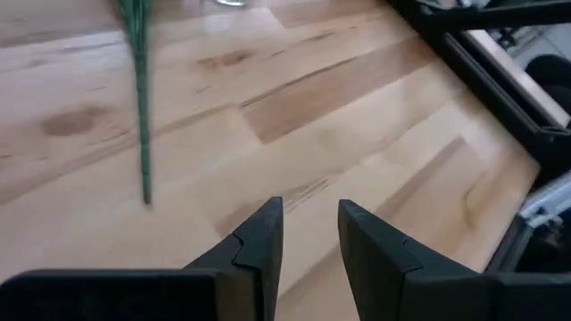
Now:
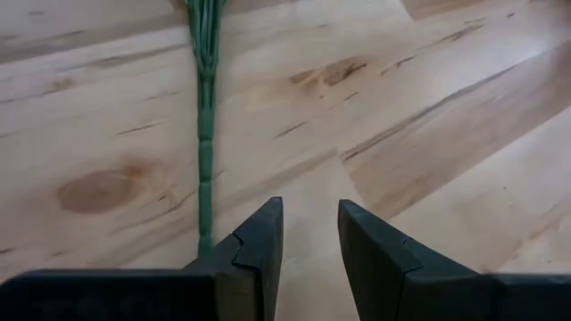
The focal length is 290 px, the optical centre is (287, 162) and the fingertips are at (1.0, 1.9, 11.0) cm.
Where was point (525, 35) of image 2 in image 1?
[363, 39]
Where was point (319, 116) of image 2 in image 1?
[220, 83]
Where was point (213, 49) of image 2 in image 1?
[144, 40]
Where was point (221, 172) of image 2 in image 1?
[154, 114]
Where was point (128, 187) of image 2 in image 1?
[89, 122]
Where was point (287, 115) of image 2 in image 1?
[197, 82]
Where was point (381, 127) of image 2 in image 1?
[264, 89]
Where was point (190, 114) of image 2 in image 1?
[130, 80]
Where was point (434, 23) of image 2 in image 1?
[300, 31]
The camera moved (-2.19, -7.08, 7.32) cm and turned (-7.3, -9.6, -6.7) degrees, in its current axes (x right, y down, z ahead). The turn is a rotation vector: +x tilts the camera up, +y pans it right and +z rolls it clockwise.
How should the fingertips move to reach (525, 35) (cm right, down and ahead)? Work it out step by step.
Match in image 1: (363, 39)
Lens distortion: small
With the camera's turn undone = (363, 39) rotated by (7.3, 9.6, 6.7) degrees = (444, -3)
Disparity in x = 444 - 525 = -81 px
Pixels from centre = 444 - 287 = 157 px
Depth = (focal length * move right - pixels from centre * move ahead) / disparity = (290 * (-2.19) - 157 * 7.32) / (-81) = (-635.1 - 1149.24) / (-81) = -1784.34 / (-81) = 22.0 cm
Right of the camera: about 18.3 cm
Down from the camera: about -9.8 cm
From the fingertips = (right, down, depth) - fingertips = (18.3, -9.8, 22.0) - (1.0, 1.9, 11.0) = (17.3, -11.7, 11.0) cm
Between the fingers? no
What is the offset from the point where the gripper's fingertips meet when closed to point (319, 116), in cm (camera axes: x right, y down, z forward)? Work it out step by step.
Match in image 1: (220, 83)
Lens distortion: small
With the camera's turn undone = (220, 83) rotated by (7.3, 9.6, 6.7) degrees = (280, 39)
Disparity in y = 39 - 116 = -77 px
Pixels from centre = 39 - 162 = -123 px
Depth = (focal length * move down - pixels from centre * move ahead) / disparity = (290 * (-7.08) - (-123) * 7.32) / (-77) = (-2053.2 - (-900.36)) / (-77) = -1152.84 / (-77) = 15.0 cm
Right of the camera = (x - centre x) * depth / focal length = (319 - 287) * 15.0 / 290 = 1.7 cm
Down from the camera = (y - centre y) * depth / focal length = (116 - 162) * 15.0 / 290 = -2.4 cm
From the fingertips = (right, down, depth) - fingertips = (1.7, -2.4, 15.0) - (1.0, 1.9, 11.0) = (0.7, -4.3, 4.0) cm
Between the fingers? no
